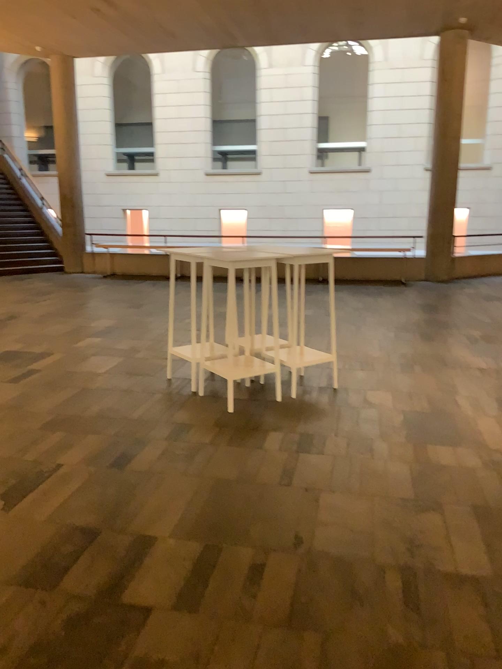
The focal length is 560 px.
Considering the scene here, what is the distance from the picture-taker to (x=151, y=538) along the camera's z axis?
2.61 m

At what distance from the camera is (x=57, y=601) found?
219 centimetres

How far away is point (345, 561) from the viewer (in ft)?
8.03

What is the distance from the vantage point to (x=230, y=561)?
244cm

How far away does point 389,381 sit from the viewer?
4.88 metres

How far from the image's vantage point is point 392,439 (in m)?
3.76

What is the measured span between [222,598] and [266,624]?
221 mm

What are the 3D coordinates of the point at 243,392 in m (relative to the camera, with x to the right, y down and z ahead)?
(-0.06, 0.55, 4.71)

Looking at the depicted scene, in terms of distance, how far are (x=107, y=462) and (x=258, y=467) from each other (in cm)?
92

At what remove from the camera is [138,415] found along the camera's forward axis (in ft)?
13.5

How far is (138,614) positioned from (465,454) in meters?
2.30

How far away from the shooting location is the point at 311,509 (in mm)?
2871

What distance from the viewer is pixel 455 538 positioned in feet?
8.63

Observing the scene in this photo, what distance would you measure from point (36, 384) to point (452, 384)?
3.60 meters

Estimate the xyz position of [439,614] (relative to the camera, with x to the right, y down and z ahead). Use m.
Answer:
(0.73, 1.11, 2.14)

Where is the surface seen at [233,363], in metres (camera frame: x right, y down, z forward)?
(-0.14, 0.29, 4.42)

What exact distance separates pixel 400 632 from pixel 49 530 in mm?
1644

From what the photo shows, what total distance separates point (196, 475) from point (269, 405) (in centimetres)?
129
